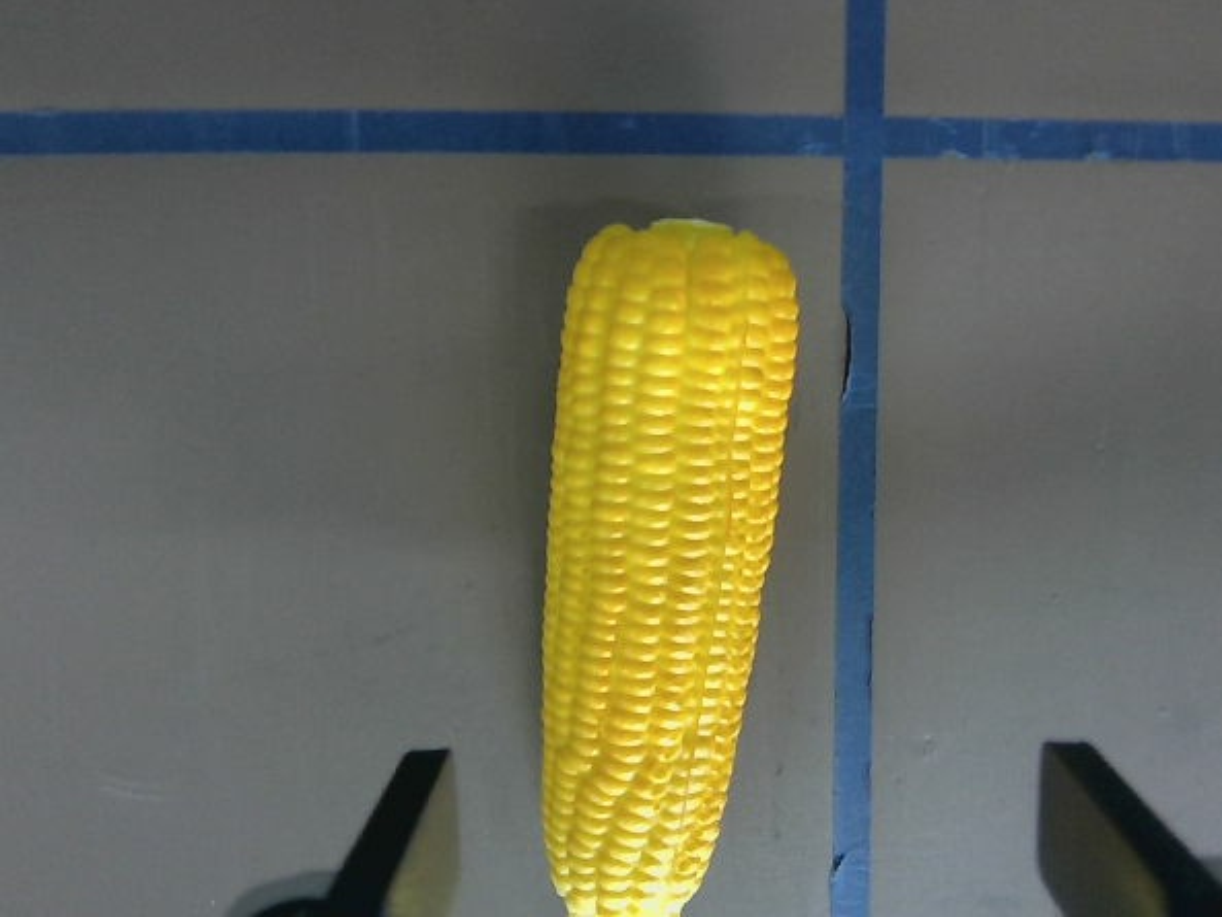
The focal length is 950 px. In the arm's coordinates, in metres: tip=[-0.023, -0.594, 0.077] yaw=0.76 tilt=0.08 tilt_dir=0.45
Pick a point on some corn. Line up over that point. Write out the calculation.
Corn: at (681, 324)
Spot straight below the gripper: (710, 675)
Offset right in the picture ≈ -0.006 m
Offset up in the picture ≈ 0.073 m
Picture right, in the arm's axes = (cos(yaw), sin(yaw)) = (cos(0.76), sin(0.76)) = (0.725, 0.689)
Picture up, in the arm's axes = (-sin(yaw), cos(yaw)) = (-0.689, 0.725)
Move = offset right * picture right + offset up * picture up = -0.006 * (0.725, 0.689) + 0.073 * (-0.689, 0.725) = (-0.055, 0.049) m
Target = tip + move = (-0.023, -0.594) + (-0.055, 0.049) = (-0.078, -0.545) m
Length of the move = sqrt((-0.055)^2 + 0.049^2) = 0.074 m
Lined up before moving (within 0.02 m)? 0.074 >= 0.02, so no
